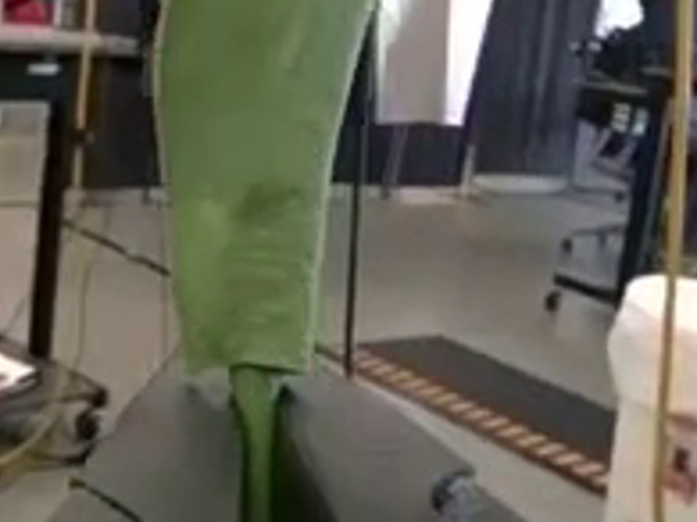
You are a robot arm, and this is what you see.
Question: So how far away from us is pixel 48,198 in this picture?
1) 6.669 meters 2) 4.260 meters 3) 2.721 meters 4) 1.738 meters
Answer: 3

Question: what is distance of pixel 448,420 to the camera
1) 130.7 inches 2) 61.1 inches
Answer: 1

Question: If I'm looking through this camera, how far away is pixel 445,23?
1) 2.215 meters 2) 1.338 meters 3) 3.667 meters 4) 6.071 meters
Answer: 4

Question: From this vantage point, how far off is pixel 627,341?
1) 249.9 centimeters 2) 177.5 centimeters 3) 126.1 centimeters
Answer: 1

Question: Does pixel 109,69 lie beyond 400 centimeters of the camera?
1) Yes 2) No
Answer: 2

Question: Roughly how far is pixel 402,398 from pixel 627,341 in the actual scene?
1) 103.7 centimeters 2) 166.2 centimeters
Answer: 1

